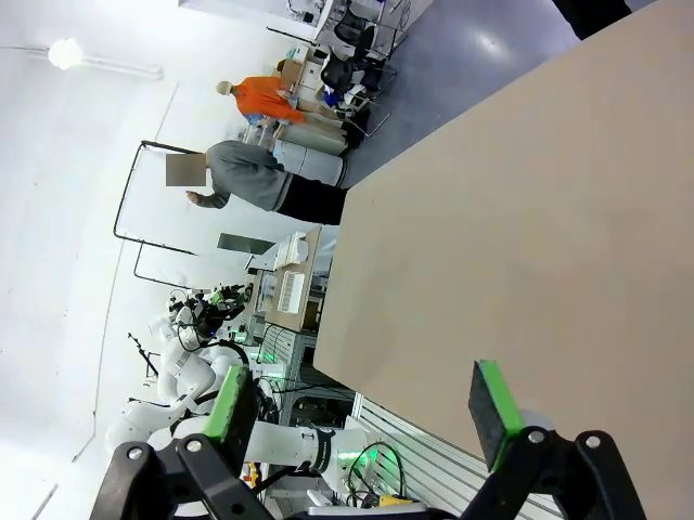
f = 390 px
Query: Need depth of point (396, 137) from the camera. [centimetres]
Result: 330.6
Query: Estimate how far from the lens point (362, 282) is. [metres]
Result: 1.005
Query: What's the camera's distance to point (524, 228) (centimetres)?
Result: 51.1
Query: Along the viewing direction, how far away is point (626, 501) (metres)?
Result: 0.070
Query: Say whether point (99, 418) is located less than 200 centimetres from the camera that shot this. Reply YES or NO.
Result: NO
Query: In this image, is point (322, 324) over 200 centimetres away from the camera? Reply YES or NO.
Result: NO
